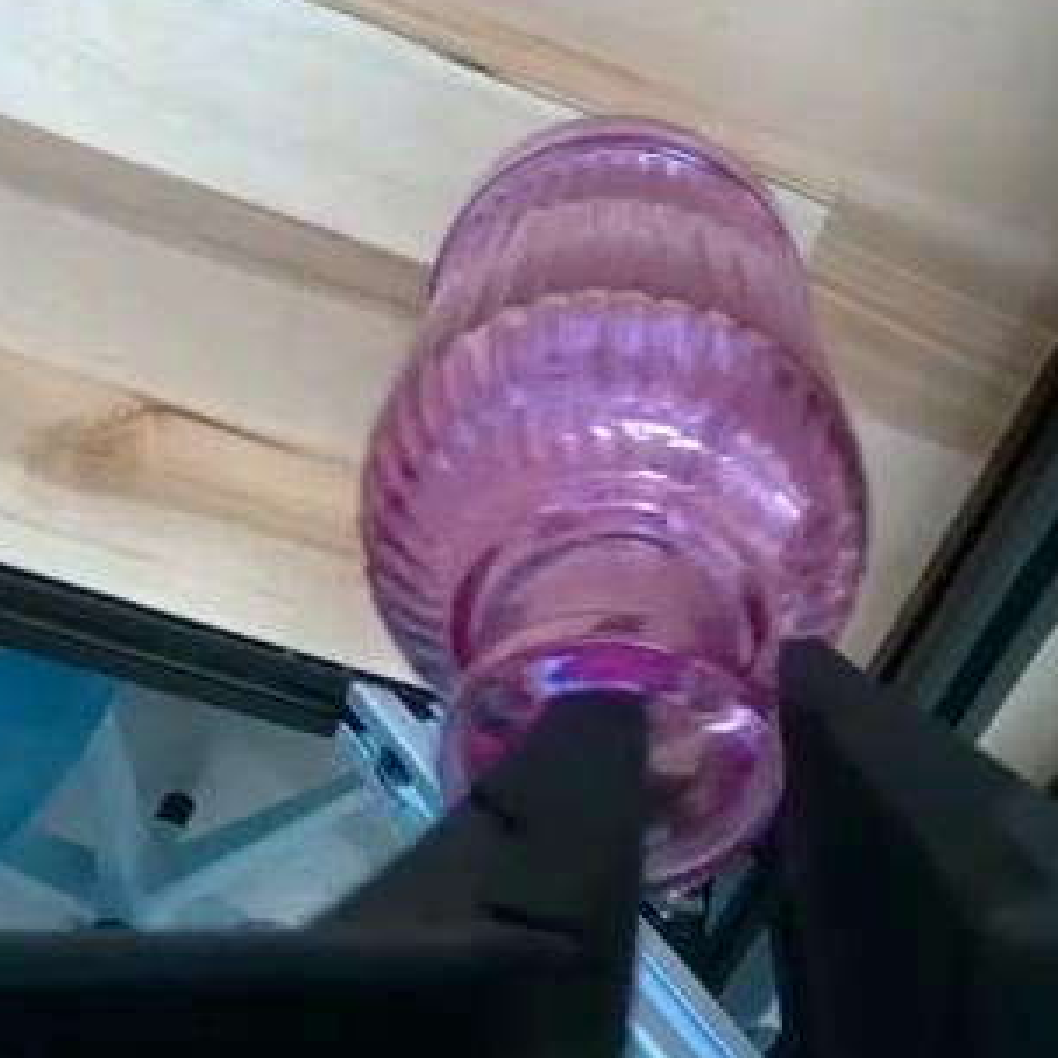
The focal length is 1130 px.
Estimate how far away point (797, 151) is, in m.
0.196
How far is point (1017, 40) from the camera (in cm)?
18.7
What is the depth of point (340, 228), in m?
0.203
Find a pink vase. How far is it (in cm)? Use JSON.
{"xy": [602, 497], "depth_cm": 11.5}
